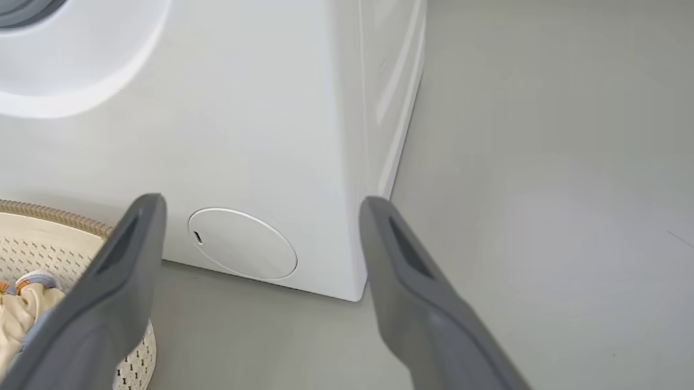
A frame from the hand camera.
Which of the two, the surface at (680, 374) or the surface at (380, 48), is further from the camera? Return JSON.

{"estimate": "surface at (680, 374)"}

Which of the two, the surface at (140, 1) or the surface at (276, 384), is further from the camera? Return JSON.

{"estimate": "surface at (276, 384)"}

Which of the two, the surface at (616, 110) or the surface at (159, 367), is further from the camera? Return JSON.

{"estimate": "surface at (616, 110)"}

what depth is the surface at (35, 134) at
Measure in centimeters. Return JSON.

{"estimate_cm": 38.2}

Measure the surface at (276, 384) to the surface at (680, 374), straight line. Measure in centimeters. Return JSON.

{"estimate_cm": 29.6}

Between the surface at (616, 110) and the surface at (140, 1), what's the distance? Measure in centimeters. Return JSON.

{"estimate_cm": 55.2}

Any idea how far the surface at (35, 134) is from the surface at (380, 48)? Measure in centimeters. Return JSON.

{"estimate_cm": 29.6}

